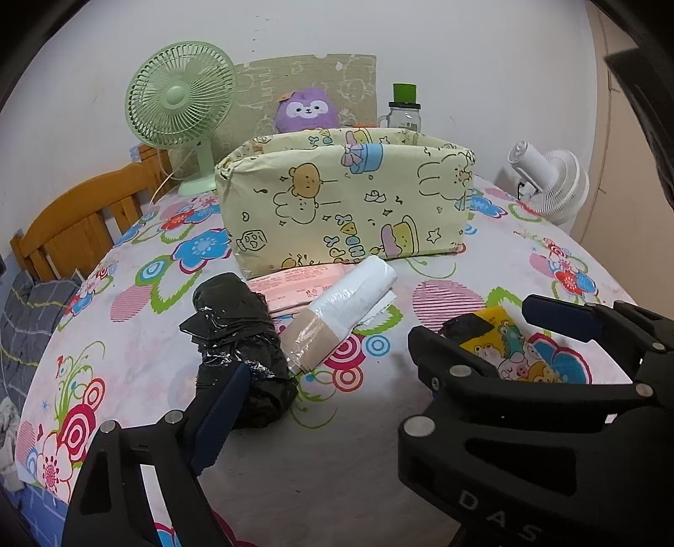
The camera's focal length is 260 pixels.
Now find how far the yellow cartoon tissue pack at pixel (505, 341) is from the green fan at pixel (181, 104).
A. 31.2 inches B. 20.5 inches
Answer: B.
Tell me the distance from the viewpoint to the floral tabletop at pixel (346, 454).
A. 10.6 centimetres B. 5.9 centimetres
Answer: A.
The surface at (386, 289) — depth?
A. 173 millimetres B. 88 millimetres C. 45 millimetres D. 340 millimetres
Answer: A.
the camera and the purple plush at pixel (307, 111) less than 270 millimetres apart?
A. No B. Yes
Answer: A.
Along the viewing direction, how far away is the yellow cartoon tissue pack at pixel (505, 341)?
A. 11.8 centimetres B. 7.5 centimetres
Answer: A.
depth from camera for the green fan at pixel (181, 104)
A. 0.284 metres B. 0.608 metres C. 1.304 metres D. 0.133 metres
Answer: A.
